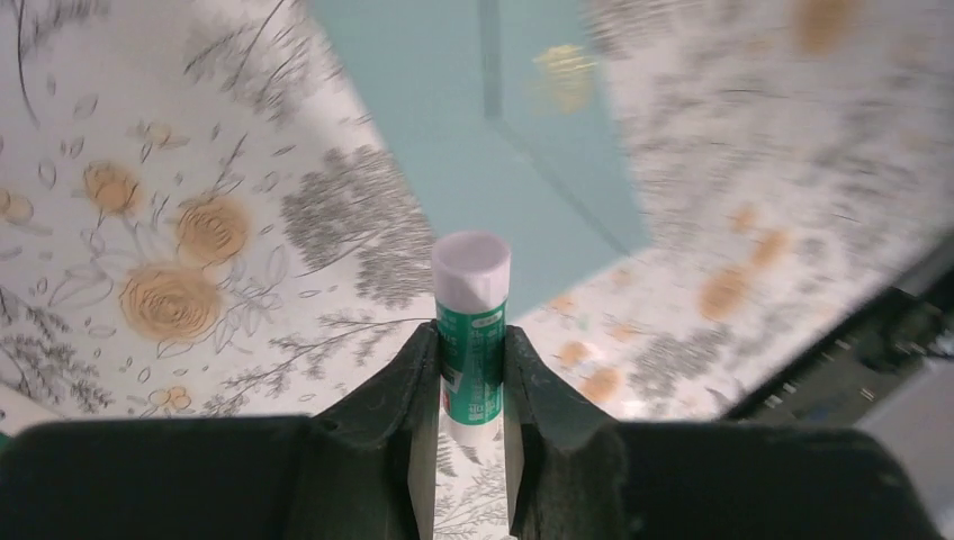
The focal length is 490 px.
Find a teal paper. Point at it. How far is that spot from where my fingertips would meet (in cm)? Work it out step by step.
Where the fingertips would meet: pixel (472, 336), depth ≈ 14.9 cm
Teal paper: pixel (507, 156), depth ≈ 23.7 cm
Forward = object depth - fingertip depth = 23.7 - 14.9 = 8.8 cm
Right of the fingertips ≈ 1.6 cm
Down from the fingertips ≈ -7.7 cm
Total distance = sqrt(forward^2 + right^2 + down^2) = sqrt(8.8^2 + 1.6^2 + (-7.7)^2) = 11.8 cm
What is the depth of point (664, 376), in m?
0.346
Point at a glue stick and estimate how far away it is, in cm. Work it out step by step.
Position in the image: (471, 252)
Edge pixels: (440, 339), (503, 339)
Apparent size = 503 - 440 = 63 px
Physical size ≈ 1.6 cm
Depth = focal length * physical size / apparent size = 490 * 1.6 / 63 = 12.4 cm
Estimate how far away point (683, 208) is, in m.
0.287
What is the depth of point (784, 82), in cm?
27.2
